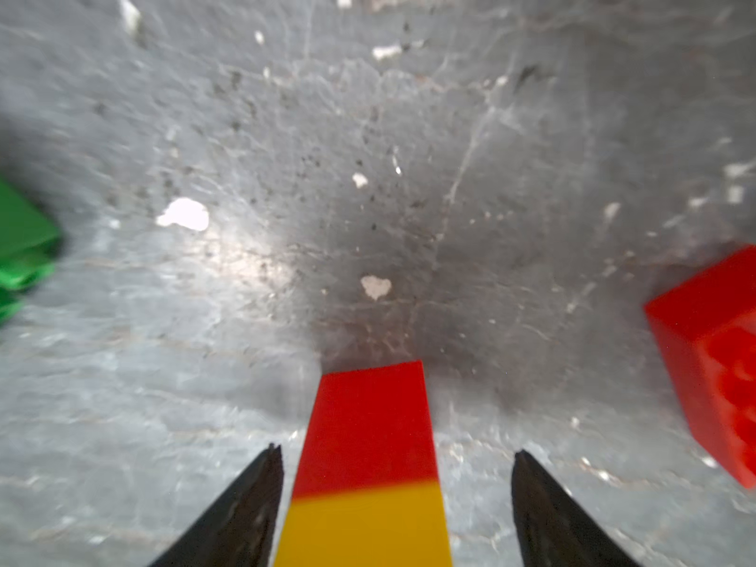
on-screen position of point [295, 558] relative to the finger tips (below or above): Below.
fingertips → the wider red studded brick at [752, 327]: 9.6 centimeters.
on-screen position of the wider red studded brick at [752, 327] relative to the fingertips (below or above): Above.
